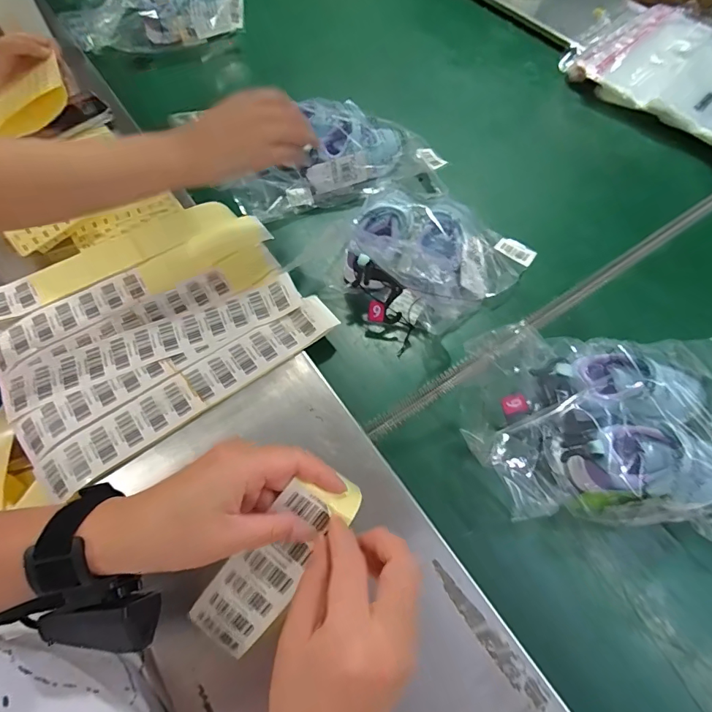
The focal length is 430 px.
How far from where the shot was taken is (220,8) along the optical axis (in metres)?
0.764

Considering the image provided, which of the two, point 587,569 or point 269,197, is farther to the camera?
point 269,197

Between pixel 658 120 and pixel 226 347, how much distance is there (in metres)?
0.775

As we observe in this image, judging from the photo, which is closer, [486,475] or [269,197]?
[486,475]

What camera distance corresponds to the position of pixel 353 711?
0.750 feet

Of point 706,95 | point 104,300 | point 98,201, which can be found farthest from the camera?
point 706,95

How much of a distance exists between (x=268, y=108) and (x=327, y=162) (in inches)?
6.44

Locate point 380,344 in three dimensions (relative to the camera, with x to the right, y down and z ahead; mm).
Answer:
(28, -13, 506)

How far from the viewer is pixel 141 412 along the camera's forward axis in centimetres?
42.8

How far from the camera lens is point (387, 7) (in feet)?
3.266

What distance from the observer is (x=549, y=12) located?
35.28 inches

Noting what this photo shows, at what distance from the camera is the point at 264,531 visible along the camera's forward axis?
282 millimetres

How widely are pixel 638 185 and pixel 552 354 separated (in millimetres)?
458

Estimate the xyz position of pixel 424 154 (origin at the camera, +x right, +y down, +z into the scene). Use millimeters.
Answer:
(100, -297, 632)

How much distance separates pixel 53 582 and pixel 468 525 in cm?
32.7

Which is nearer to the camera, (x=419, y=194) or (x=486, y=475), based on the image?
(x=486, y=475)

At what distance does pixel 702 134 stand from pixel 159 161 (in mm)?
774

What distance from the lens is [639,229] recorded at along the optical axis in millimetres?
689

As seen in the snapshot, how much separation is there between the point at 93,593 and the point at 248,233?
0.393m

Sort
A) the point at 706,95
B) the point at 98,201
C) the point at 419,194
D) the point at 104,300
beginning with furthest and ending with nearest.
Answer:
1. the point at 706,95
2. the point at 419,194
3. the point at 104,300
4. the point at 98,201

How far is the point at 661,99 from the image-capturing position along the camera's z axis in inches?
26.60

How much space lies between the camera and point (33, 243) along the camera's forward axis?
506mm

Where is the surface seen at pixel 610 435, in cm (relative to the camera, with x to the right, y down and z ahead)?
(23.0, 7.2, 39.4)
